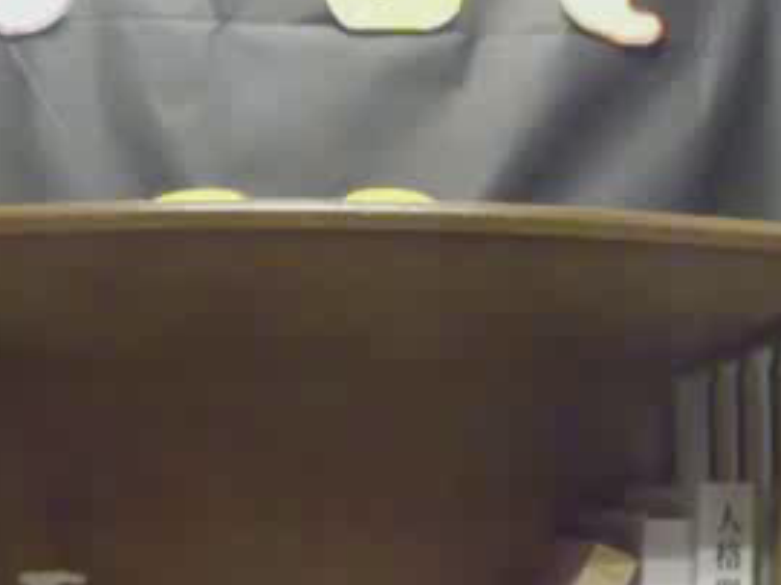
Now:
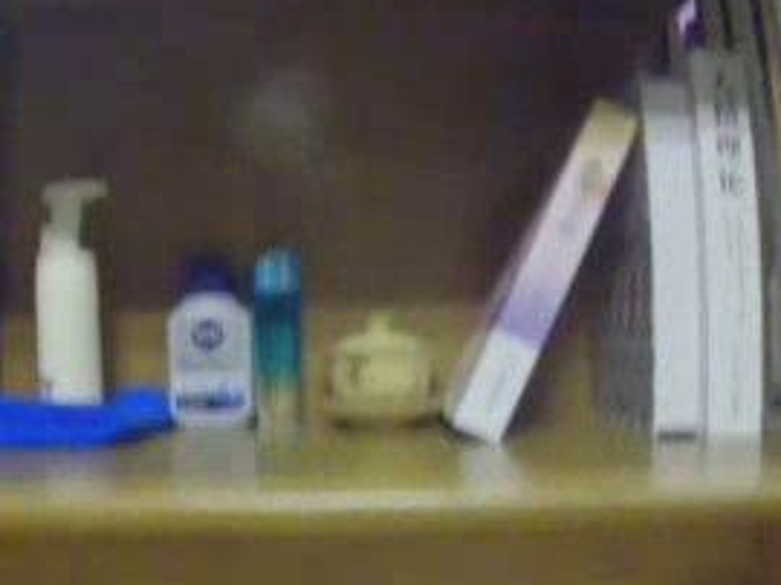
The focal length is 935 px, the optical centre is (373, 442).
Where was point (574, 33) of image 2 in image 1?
[575, 397]
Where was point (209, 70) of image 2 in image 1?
[189, 425]
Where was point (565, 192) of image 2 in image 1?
out of view
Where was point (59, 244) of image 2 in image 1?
out of view
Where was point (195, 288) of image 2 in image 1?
out of view
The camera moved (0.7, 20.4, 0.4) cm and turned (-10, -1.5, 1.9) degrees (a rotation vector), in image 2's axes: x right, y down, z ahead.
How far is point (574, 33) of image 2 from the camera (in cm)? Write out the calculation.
Same point in image 1: (575, 397)
Lens distortion: too large to triangulate
Depth ≈ 66.2 cm
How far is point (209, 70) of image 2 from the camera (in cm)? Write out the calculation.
Same point in image 1: (189, 425)
Lens distortion: too large to triangulate
Depth ≈ 66.8 cm
